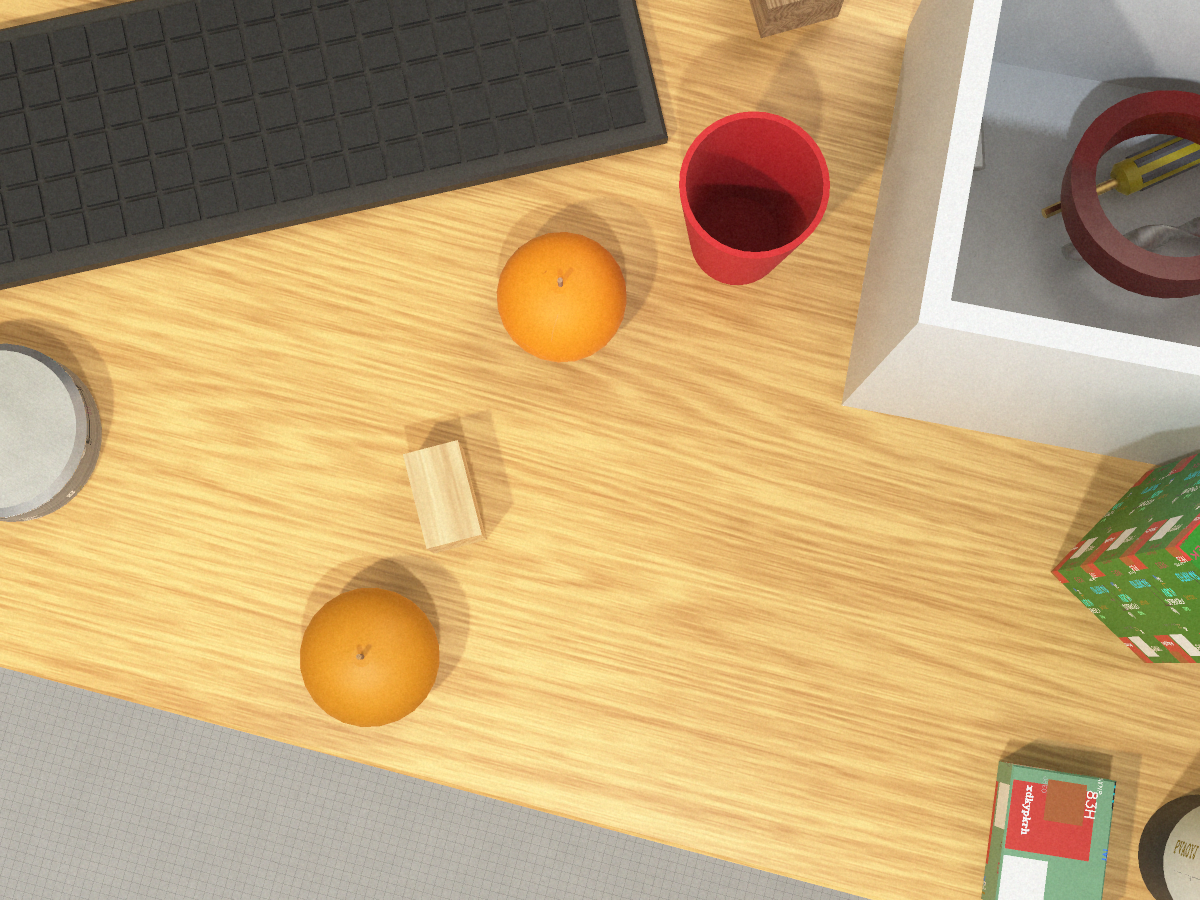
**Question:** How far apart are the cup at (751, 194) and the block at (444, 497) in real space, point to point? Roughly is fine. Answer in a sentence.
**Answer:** They're about 22 cm apart.

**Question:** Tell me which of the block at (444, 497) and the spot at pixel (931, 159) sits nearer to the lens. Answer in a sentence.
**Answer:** I'd say the spot at pixel (931, 159).

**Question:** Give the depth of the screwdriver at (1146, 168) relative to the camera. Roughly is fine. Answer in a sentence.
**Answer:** It's roughly 90 cm from the lens.

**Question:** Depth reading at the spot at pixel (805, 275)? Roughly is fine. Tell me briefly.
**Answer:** Roughly 91 cm.

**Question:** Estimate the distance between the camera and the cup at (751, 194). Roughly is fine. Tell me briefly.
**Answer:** Approximately 91 cm.

